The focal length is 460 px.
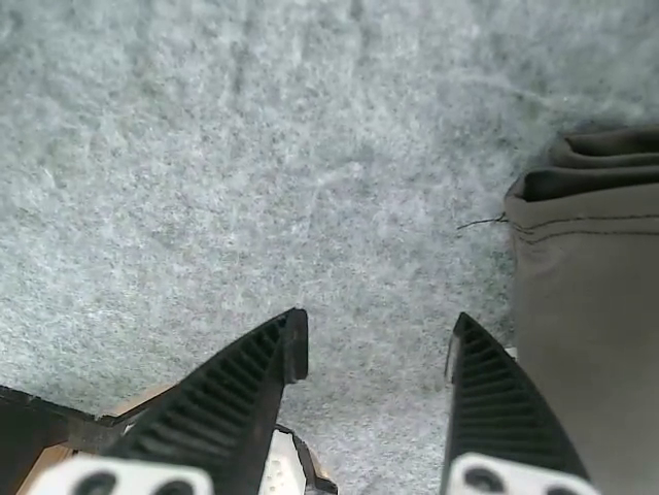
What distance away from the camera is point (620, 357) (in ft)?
0.52

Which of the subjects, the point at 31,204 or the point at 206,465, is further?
the point at 31,204

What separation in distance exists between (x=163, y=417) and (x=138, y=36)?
0.378 ft

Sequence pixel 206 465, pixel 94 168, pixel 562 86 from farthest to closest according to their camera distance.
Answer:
pixel 94 168 → pixel 562 86 → pixel 206 465

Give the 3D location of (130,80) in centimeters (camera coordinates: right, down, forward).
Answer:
(-6.8, -5.4, 15.2)

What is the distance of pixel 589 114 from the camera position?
145 mm

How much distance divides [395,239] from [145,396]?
16.7cm

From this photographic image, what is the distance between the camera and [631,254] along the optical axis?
14.2cm

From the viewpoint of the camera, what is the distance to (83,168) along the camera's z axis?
0.17 meters

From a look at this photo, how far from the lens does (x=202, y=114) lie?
156 millimetres

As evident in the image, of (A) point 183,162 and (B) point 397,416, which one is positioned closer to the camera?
(A) point 183,162

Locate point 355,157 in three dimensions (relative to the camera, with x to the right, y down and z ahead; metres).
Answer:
(0.006, -0.031, 0.160)

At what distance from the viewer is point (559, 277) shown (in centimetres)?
15.5

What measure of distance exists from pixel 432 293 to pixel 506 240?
0.04 m

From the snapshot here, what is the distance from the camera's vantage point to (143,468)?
73 millimetres

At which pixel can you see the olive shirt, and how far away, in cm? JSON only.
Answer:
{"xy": [586, 299], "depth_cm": 15.4}

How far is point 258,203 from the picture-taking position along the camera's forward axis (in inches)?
6.87

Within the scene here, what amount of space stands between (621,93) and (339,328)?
137 millimetres
